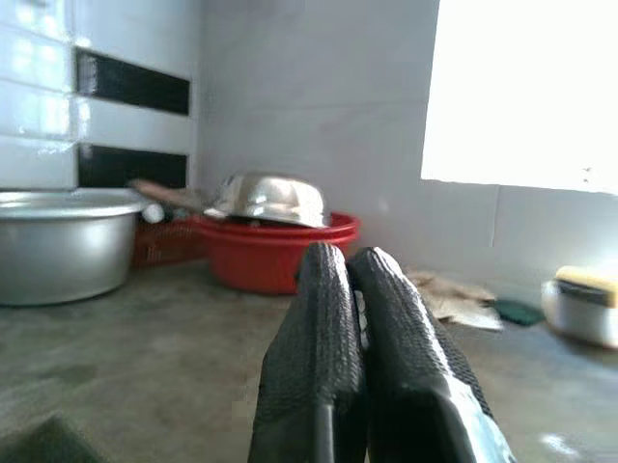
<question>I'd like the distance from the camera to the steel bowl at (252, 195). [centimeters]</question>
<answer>The depth is 61.6 centimeters.</answer>
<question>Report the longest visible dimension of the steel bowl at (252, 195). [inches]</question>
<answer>It's 6.9 inches long.</answer>
